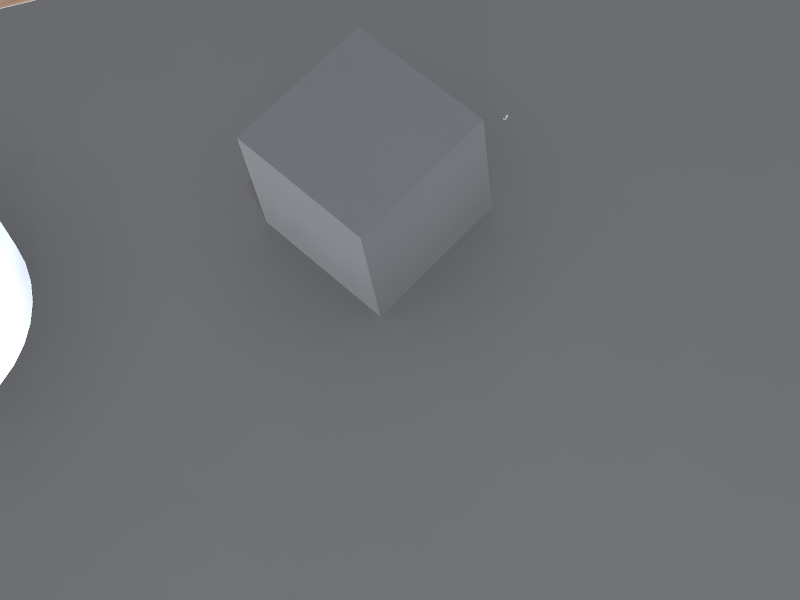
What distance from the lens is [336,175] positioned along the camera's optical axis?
1.377ft

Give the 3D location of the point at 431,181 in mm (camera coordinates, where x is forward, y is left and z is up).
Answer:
(422, -8, 31)

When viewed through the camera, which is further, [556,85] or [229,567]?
[556,85]

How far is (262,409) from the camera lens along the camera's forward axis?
443 mm

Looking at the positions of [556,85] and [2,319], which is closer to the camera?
[2,319]

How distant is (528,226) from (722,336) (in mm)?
62

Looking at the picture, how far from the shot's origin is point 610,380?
43.7 cm

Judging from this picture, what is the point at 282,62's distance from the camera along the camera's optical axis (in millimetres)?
493

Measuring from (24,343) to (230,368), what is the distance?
0.060 meters

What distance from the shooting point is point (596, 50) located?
1.586 ft

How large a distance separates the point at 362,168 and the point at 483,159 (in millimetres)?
37

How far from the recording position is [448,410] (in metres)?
0.437

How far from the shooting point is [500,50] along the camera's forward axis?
48.7 centimetres

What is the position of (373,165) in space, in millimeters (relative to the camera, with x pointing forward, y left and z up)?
(420, 7, 34)

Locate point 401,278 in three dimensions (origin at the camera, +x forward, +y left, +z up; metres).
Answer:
(0.446, 0.000, 0.006)

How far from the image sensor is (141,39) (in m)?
0.502

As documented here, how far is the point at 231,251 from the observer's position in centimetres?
46.5

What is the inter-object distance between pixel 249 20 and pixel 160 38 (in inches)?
1.09
